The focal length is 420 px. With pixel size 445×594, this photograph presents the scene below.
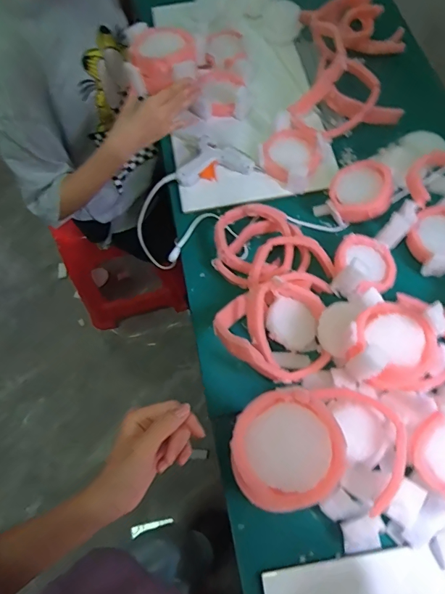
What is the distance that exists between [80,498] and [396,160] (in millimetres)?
694

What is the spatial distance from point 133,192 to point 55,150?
0.728 feet

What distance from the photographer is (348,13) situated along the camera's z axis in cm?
86.1

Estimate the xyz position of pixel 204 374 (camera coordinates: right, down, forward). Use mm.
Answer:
(-27, 122, 655)

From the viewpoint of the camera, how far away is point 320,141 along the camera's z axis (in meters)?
0.76

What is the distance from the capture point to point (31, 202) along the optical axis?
0.76m

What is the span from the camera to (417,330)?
20.47 inches

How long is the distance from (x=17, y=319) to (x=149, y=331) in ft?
1.65

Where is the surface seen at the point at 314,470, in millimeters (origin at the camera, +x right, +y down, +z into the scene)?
(83, 156, 372)

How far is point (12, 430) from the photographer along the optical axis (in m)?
1.39

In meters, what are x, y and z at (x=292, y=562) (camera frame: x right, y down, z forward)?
(0.091, 0.345, 0.538)

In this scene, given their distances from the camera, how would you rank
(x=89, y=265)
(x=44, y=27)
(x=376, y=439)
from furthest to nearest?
(x=89, y=265) → (x=44, y=27) → (x=376, y=439)

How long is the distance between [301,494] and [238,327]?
319 mm

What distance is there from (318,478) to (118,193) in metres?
0.72

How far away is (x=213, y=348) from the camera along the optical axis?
0.66 m

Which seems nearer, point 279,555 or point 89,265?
point 279,555

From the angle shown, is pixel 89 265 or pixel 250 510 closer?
pixel 250 510

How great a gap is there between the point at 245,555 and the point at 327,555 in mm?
108

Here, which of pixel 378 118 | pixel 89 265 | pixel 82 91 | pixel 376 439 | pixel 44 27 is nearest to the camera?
pixel 376 439

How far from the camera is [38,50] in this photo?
2.080 feet

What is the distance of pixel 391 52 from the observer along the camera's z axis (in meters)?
0.86

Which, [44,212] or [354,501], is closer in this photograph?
[354,501]

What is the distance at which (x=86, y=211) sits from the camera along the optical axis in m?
0.91
